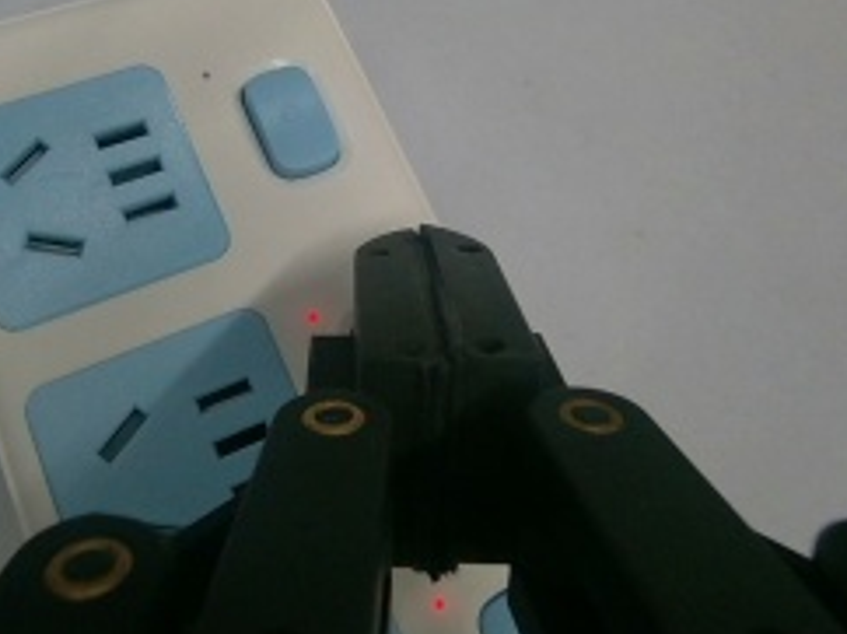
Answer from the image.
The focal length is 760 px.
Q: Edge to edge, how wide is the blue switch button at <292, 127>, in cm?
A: 1.2 cm.
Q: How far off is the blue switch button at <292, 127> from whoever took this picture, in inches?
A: 4.7 in.
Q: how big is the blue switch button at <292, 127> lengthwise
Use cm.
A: 1.8 cm.
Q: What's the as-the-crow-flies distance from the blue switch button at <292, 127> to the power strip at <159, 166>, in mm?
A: 22 mm.
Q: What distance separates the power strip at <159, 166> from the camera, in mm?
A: 115 mm.
